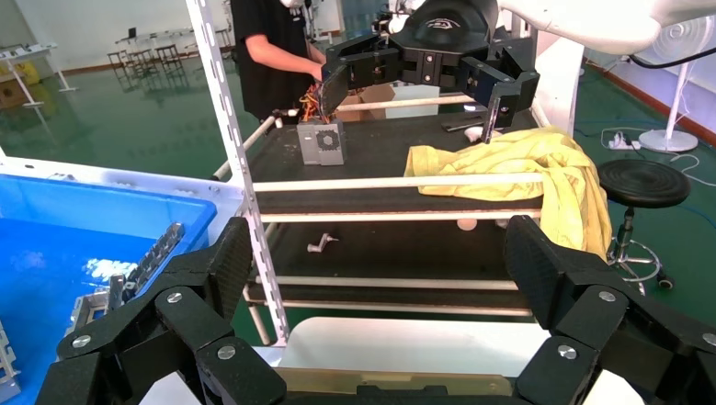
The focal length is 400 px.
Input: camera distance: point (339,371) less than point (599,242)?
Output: Yes.
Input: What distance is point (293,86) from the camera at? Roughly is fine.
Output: 69 inches.
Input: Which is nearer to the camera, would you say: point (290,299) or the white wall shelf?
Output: Not in view.
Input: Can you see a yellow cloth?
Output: Yes.
